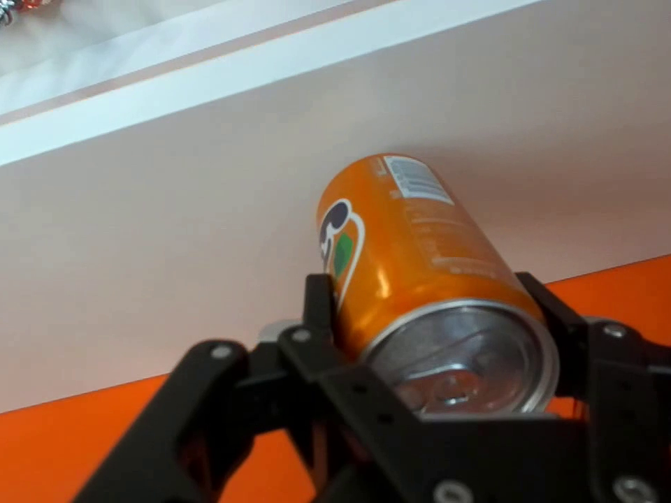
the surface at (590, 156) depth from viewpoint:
0.236 m
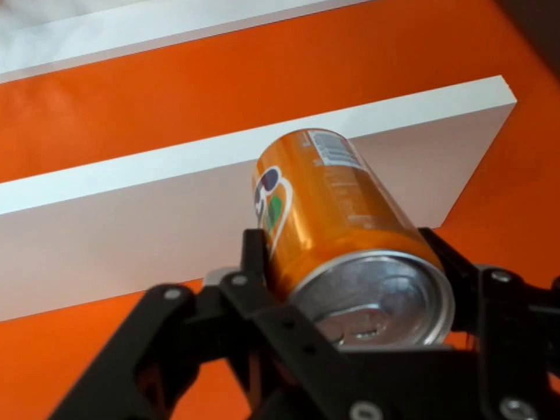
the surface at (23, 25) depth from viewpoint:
0.683 m
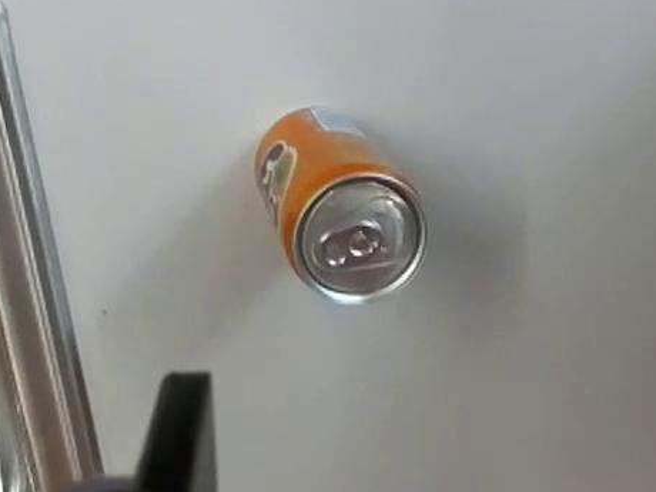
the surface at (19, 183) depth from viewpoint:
0.469 m
